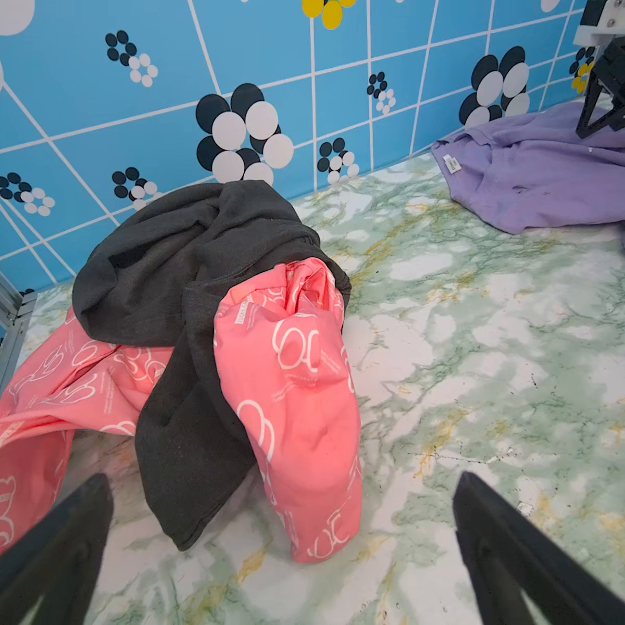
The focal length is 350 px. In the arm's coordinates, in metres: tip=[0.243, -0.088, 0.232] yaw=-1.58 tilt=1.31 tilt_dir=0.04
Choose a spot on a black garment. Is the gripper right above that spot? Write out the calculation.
Black garment: at (211, 235)
Spot straight below the gripper: below the picture
Error right in the picture ≈ -0.086 m
Error up in the picture ≈ 0.283 m
Picture right, in the arm's axes = (cos(yaw), sin(yaw)) = (cos(-1.58), sin(-1.58)) = (-0.009, -1.000)
Picture up, in the arm's axes = (-sin(yaw), cos(yaw)) = (1.000, -0.009)
Move = error right × picture right + error up × picture up = -0.086 × (-0.009, -1.000) + 0.283 × (1.000, -0.009) = (0.284, 0.083) m
Target = tip + move = (0.243, -0.088) + (0.284, 0.083) = (0.527, -0.005) m
Length of the move = √(0.284² + 0.083²) = 0.296 m
Lined up (within 0.02 m)? 0.296 ≥ 0.02, so no
